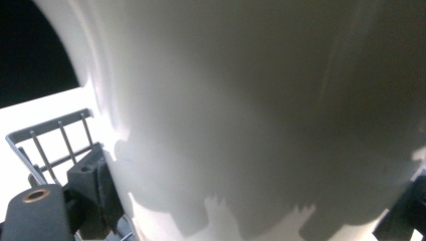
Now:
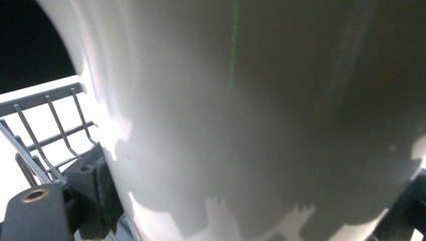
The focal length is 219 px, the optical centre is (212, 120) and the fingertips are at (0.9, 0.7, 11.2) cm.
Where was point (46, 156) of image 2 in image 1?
[56, 176]
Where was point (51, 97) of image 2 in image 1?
[63, 123]
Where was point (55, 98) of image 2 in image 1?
[66, 123]
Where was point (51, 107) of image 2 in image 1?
[63, 132]
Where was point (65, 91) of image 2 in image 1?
[76, 117]
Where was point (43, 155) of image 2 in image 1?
[53, 174]
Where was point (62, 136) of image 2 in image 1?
[71, 156]
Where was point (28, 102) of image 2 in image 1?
[42, 129]
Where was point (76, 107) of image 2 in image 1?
[85, 131]
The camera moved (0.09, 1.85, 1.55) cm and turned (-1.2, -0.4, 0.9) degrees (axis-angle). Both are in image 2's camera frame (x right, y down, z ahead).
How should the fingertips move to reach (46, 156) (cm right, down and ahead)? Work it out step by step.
Match in image 1: (56, 176)
Lens distortion: small
Without the rotation = (56, 176) rotated by (1.2, 0.4, -0.9) degrees = (60, 173)
Shift in y = 173 − 156 = 17 px
Pixels from centre = 173 − 120 = 53 px
Depth = (focal length × move down − pixels from centre × move ahead) / shift = (219 × 1.85 − 53 × 1.55) / 17 = (405.15 − 82.15) / 17 = 323 / 17 = 19.0 cm
Right of the camera ≈ -14.6 cm
Down from the camera ≈ 3.1 cm
Offset = (right, down, depth) − fingertips = (-14.6, 3.1, 19.0) − (0.9, 0.7, 11.2) = (-15.5, 2.4, 7.8) cm
Between the fingers? no
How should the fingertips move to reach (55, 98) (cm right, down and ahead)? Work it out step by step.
Match in image 1: (66, 123)
Lens distortion: small
Without the rotation = (66, 123) rotated by (1.2, 0.4, -0.9) degrees = (68, 121)
Shift in y = 121 − 98 = 23 px
Pixels from centre = 121 − 120 = 1 px
Depth = (focal length × move down − pixels from centre × move ahead) / shift = (219 × 1.85 − 1 × 1.55) / 23 = (405.15 − 1.55) / 23 = 403.6 / 23 = 17.5 cm
Right of the camera ≈ -12.7 cm
Down from the camera ≈ -1.7 cm
Offset = (right, down, depth) − fingertips = (-12.7, -1.7, 17.5) − (0.9, 0.7, 11.2) = (-13.6, -2.4, 6.3) cm
Between the fingers? no
